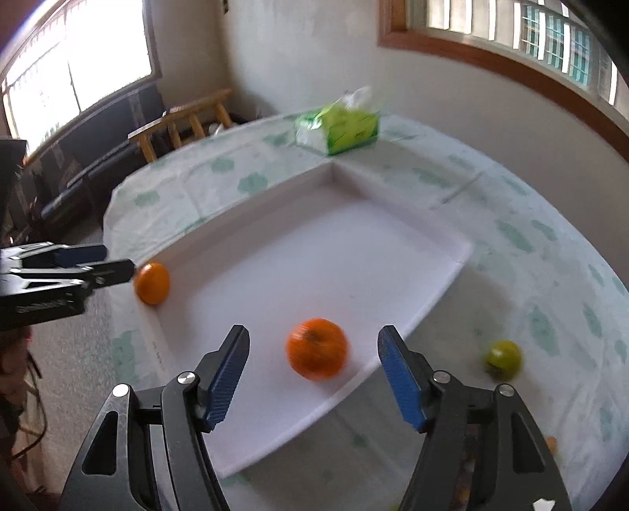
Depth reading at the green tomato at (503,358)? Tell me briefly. 13.2 cm, roughly.
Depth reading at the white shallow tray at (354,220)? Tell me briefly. 26.5 cm, roughly.
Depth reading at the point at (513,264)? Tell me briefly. 21.9 cm, roughly.
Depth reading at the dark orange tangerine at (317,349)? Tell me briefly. 14.5 cm, roughly.
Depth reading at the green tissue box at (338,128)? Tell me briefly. 34.9 cm, roughly.
